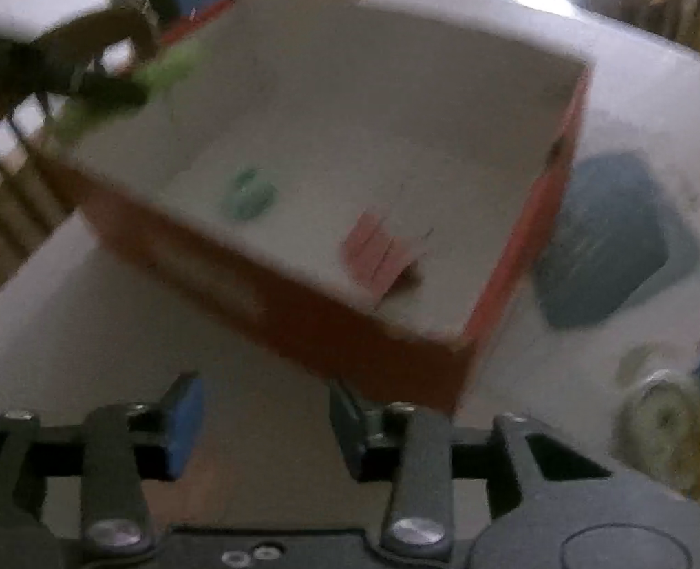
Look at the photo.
1. Is point 399,235 nearer the camera than point 592,12 is? Return a boolean.
True
2. Is point 242,464 nearer the camera than point 289,54 is? Return a boolean.
True
3. Is point 185,270 nearer the camera than point 467,514 is? Return a boolean.
False
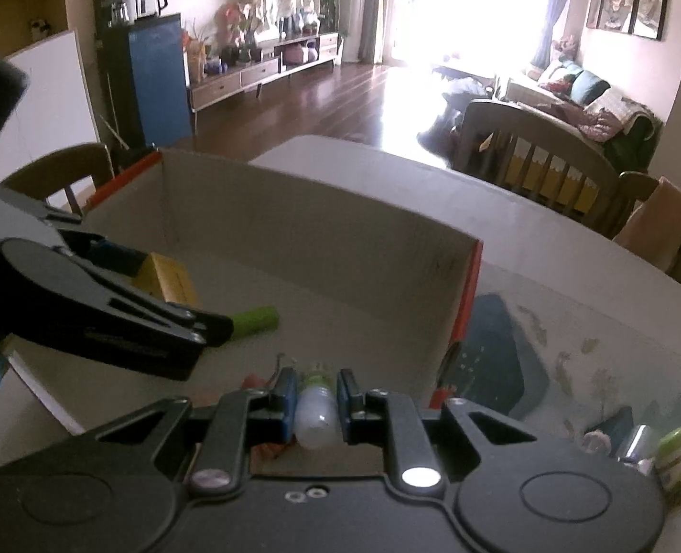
4. Is point 598,207 nearer the camera than point 512,75 is? Return a boolean.
True
5. Is point 113,96 nearer the camera than point 476,66 is? Return a boolean.
True
6. Is point 381,85 nearer the camera than point 321,166 is? Return a boolean.
False
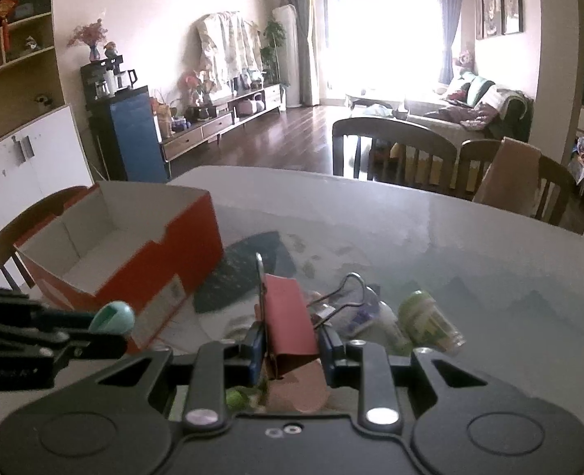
7. Is point 275,291 nearer the camera than point 292,376 is? Return a boolean.
True
8. Is point 246,320 nearer the camera than point 322,401 is? Return a boolean.
False
9. Is point 322,299 nearer the camera than point 199,4 is? Return a boolean.
True
